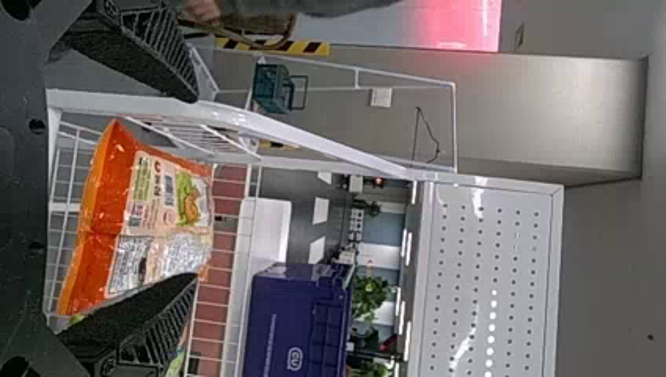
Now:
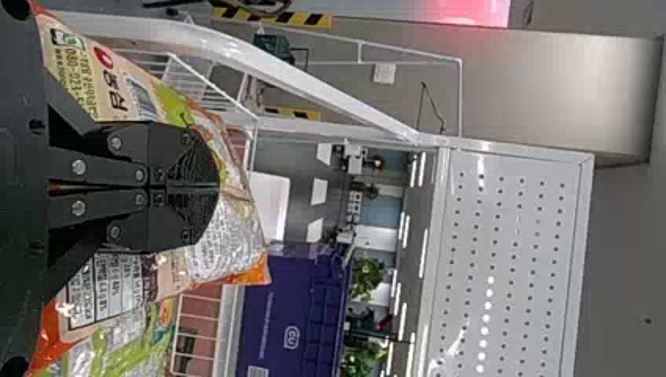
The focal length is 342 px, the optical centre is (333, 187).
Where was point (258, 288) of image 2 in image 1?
[260, 311]
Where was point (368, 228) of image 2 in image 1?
[370, 246]
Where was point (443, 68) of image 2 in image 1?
[437, 92]
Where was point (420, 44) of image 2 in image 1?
[414, 69]
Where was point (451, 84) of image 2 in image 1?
[446, 106]
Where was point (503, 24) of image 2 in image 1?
[494, 48]
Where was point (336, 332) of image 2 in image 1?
[338, 353]
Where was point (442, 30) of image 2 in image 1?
[435, 56]
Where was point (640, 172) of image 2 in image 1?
[633, 188]
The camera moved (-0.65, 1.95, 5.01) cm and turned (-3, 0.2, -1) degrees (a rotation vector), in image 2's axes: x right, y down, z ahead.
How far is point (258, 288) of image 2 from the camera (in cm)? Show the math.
In image 1: (260, 311)
Lens distortion: small
Without the rotation = (260, 311) rotated by (3, -0.2, 1) degrees = (258, 290)
Parallax in y = 290 - 288 = 2 px, too small to triangulate
Depth ~ 111.1 cm
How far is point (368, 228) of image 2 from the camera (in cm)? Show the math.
In image 1: (370, 246)
Lens distortion: small
Without the rotation = (370, 246) rotated by (3, -0.2, 1) degrees = (368, 228)
Parallax in x = 368 - 368 = 0 px, too small to triangulate
Depth ~ 1052.4 cm
